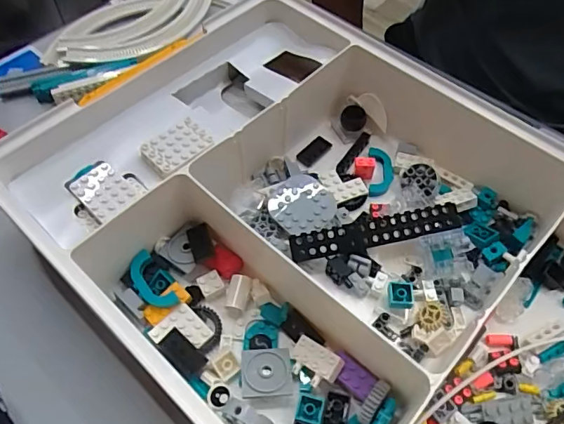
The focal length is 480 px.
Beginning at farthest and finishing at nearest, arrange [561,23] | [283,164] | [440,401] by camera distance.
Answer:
[561,23], [283,164], [440,401]

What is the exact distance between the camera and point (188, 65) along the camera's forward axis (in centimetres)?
41.6

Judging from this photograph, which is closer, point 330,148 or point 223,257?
point 223,257

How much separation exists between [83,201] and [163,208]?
5.4 cm

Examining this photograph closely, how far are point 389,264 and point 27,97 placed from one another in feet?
1.267

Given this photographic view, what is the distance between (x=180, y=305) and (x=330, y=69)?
232 millimetres

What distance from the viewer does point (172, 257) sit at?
0.355m

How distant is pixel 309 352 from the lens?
311 mm

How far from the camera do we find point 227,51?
432 millimetres

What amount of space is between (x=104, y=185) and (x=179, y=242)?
0.068 metres

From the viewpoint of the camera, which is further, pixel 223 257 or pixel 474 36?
pixel 474 36

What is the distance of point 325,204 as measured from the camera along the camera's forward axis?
0.375 m

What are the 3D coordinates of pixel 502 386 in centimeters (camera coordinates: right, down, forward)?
(14.3, 11.3, 31.1)

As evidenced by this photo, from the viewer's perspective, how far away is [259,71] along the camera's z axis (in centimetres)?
42.8

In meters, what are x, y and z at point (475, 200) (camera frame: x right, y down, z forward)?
(0.154, -0.009, 0.383)

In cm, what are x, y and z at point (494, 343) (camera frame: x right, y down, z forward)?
(14.6, 9.0, 32.9)

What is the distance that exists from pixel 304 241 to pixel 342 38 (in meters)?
0.182

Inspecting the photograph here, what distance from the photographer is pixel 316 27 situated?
42.4cm

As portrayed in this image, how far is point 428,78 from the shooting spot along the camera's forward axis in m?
0.379

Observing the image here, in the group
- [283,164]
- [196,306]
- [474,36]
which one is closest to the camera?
[196,306]

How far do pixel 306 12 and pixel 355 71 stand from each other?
72mm

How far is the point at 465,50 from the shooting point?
2.060 ft

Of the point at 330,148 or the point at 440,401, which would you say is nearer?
the point at 440,401
